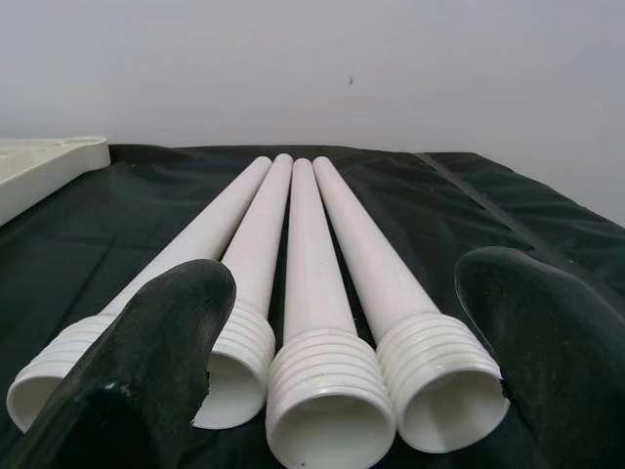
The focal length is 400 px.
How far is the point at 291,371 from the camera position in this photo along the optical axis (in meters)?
0.137

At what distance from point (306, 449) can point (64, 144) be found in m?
0.531

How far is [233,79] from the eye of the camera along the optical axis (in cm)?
55.5

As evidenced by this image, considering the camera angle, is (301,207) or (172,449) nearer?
(172,449)

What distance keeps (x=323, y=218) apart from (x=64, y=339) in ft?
0.594

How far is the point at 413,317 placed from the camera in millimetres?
166

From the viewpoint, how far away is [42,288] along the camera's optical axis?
255 mm

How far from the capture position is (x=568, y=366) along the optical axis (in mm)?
64

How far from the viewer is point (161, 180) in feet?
1.505

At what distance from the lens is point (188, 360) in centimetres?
7.2

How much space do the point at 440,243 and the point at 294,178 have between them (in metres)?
0.162

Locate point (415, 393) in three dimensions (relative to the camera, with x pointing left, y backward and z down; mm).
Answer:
(-35, -134, 56)

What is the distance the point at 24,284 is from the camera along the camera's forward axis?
0.854ft

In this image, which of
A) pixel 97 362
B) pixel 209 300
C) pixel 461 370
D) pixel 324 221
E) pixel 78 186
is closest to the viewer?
pixel 97 362

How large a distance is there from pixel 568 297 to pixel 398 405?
8.4cm

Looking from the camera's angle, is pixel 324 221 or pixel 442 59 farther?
pixel 442 59

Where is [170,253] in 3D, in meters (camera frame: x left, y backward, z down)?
(0.082, -0.229, 0.015)

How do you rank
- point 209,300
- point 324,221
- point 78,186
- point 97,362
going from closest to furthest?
1. point 97,362
2. point 209,300
3. point 324,221
4. point 78,186

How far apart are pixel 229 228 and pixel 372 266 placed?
114 millimetres

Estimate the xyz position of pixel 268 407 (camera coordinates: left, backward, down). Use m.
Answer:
(0.015, -0.137, 0.062)

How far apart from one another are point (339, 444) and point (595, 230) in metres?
0.291

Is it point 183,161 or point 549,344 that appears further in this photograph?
point 183,161

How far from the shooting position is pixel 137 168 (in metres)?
0.492
